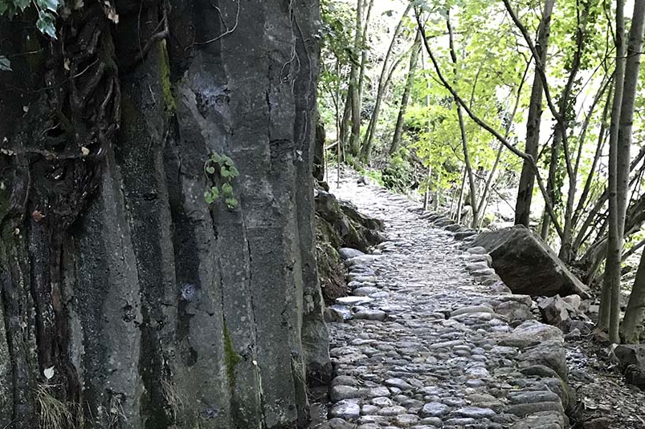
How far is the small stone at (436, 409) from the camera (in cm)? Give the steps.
Edges: (421, 408), (449, 409)
Physical size ≈ 19.6 cm
Size in pixels = √((449 − 421)² + (409 − 408)²) = 28 px
Focal length ≈ 660 px
Depth = focal length × physical size / size in pixels = 660 × 19.6 / 28 = 462.0 cm
